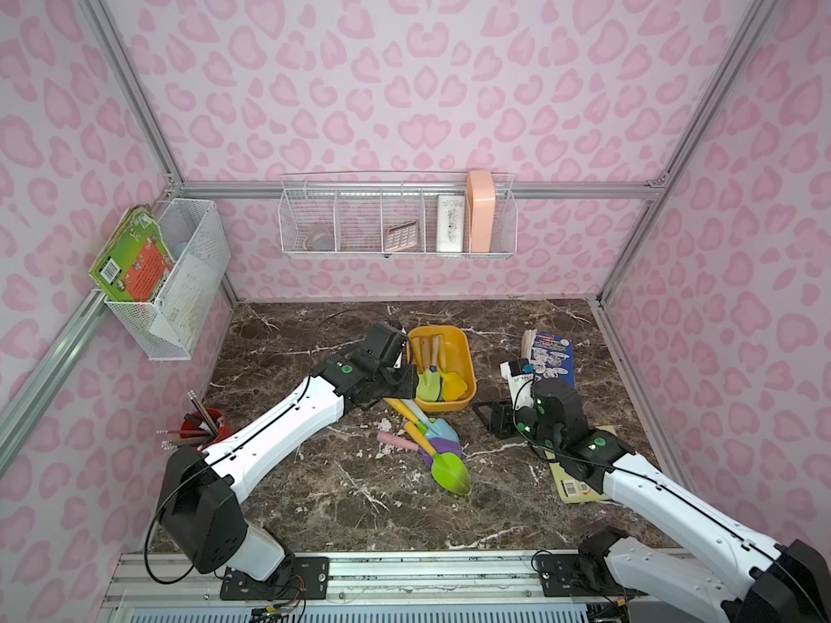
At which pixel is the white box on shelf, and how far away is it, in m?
(451, 208), 0.935 m
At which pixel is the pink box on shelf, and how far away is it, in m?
(481, 195), 0.826 m
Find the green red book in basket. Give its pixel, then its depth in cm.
(135, 262), 73.3 cm
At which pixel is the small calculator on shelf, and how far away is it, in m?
(404, 235), 0.964 m
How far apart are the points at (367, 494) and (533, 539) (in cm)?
35.6
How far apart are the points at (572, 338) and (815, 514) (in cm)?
58.2
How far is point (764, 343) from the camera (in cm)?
74.5
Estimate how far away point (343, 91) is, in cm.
83.2
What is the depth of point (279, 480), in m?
0.876
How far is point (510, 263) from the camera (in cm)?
118.5
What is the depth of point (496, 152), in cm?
93.1
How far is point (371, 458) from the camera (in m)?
0.906
